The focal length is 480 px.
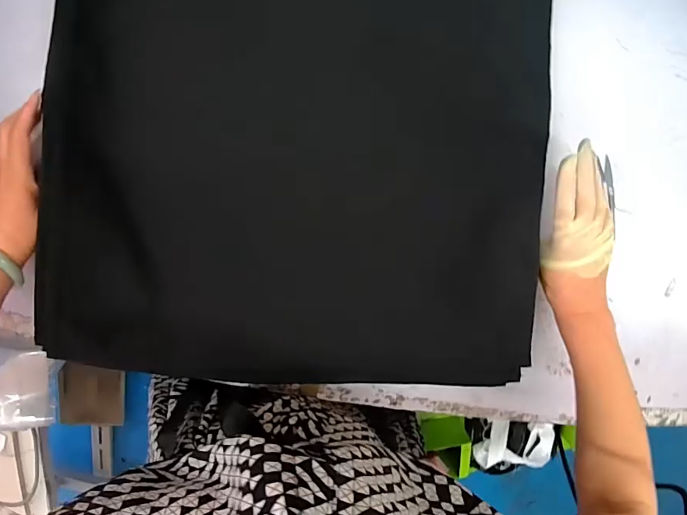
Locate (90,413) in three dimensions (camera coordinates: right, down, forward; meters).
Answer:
(-0.795, 0.487, 1.296)

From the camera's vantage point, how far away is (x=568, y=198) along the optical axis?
1.345ft

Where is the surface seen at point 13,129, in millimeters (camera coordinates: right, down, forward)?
(-291, -116, 340)

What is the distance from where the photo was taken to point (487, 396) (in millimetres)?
547

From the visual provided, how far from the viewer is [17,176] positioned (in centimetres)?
34.3

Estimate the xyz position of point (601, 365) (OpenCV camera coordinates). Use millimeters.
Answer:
(239, 98, 390)

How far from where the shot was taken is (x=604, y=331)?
1.367 ft

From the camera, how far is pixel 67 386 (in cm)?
121.4

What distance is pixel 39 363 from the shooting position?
0.538 metres

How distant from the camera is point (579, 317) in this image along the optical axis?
414 millimetres

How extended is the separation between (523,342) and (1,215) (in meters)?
0.517

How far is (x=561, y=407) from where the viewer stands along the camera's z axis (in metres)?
0.564

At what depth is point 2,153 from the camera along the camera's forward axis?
0.343m

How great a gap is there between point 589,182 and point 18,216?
1.715 ft

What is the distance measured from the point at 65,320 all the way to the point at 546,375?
54.7cm
